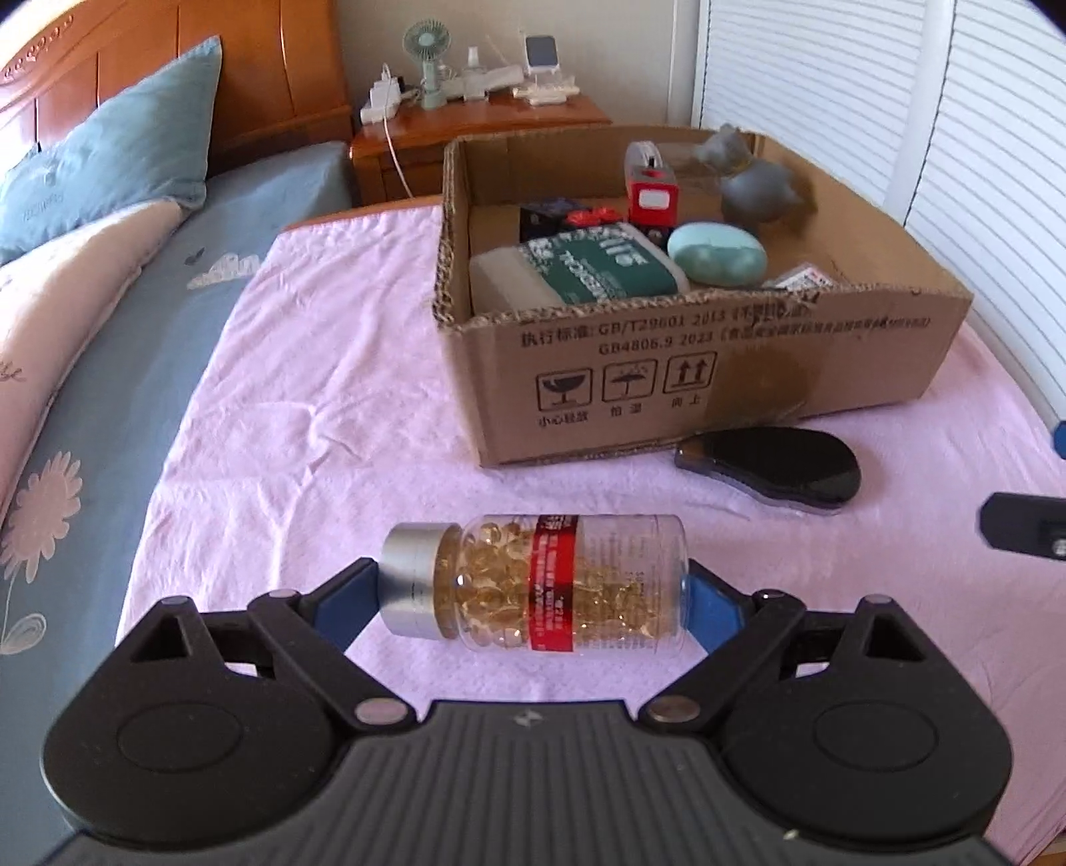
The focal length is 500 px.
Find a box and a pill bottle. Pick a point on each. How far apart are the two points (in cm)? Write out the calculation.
Box: pixel (719, 373), depth ~ 17.7 cm
Pill bottle: pixel (537, 580), depth ~ 12.5 cm
Difference across the image ~ 9.4 cm
Depth difference = 17.7 - 12.5 = 5.2 cm
Straight-line distance = sqrt(difference across the image**2 + depth difference**2) = sqrt(9.4**2 + 5.2**2) = 10.7 cm
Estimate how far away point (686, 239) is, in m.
0.25
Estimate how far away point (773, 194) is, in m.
0.26
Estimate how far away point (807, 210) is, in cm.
28.1
